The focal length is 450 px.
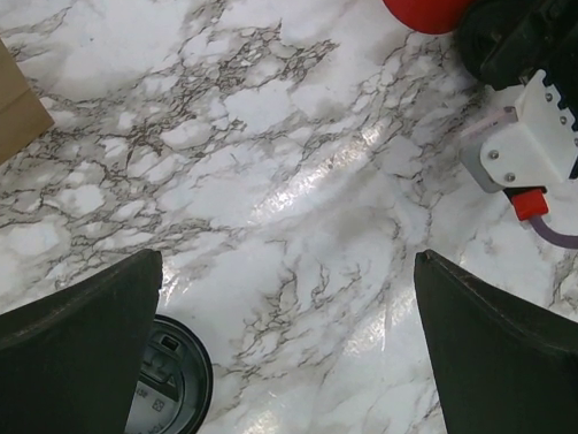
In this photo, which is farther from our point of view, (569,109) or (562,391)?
(569,109)

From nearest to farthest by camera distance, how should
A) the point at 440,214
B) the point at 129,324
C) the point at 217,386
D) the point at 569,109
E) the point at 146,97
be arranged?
the point at 129,324, the point at 569,109, the point at 217,386, the point at 146,97, the point at 440,214

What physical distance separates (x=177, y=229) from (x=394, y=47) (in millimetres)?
268

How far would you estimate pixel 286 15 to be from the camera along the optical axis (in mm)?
409

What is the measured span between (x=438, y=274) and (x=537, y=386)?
5.3 centimetres

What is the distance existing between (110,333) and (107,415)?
0.065 ft

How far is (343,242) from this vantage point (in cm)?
38.0

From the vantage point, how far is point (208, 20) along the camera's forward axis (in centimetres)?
39.1

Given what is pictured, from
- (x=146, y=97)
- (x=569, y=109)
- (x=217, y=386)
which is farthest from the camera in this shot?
(x=146, y=97)

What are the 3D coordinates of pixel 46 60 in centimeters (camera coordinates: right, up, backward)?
(-19.0, 12.2, -35.3)

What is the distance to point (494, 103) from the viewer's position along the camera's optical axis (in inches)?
17.47

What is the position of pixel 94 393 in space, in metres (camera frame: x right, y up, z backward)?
(-0.045, -0.041, -0.107)

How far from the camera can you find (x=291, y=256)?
14.48 inches

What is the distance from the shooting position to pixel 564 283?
0.42 m

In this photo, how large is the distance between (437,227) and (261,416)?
21.7 centimetres

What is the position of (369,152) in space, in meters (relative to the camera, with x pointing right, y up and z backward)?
(0.072, 0.058, -0.401)

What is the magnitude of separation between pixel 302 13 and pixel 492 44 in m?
0.17

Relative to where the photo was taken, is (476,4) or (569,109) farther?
(476,4)

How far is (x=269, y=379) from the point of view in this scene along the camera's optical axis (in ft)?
1.14

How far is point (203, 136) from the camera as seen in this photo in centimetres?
37.0

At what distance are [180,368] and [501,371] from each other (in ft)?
0.87

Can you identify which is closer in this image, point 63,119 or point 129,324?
point 129,324

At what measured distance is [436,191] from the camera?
16.10 inches
